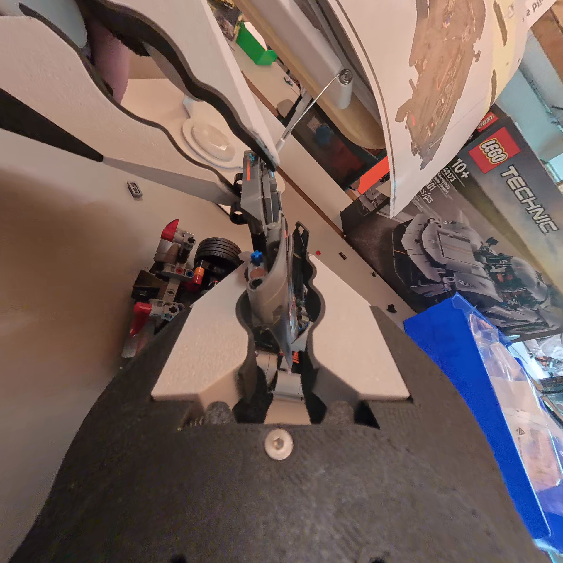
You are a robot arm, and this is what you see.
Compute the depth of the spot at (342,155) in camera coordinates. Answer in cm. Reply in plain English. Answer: The spot at (342,155) has a depth from the camera of 113.0 cm.
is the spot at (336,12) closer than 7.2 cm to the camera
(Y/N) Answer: N.
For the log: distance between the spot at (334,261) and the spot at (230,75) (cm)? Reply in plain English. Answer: The distance of the spot at (334,261) from the spot at (230,75) is about 32.7 cm.
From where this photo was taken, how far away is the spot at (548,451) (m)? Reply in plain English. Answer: The spot at (548,451) has a depth from the camera of 0.274 m.
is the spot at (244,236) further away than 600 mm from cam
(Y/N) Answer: N.
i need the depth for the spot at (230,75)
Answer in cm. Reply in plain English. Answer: In this image, the depth of the spot at (230,75) is roughly 9.7 cm.
